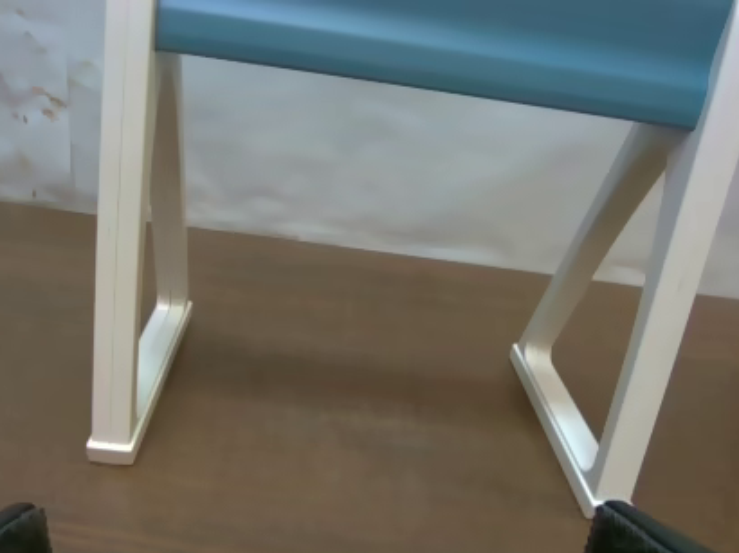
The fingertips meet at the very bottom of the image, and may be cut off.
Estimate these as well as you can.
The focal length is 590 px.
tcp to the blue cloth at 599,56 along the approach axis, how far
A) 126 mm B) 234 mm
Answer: B
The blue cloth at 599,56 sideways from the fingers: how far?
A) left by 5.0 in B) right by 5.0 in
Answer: B
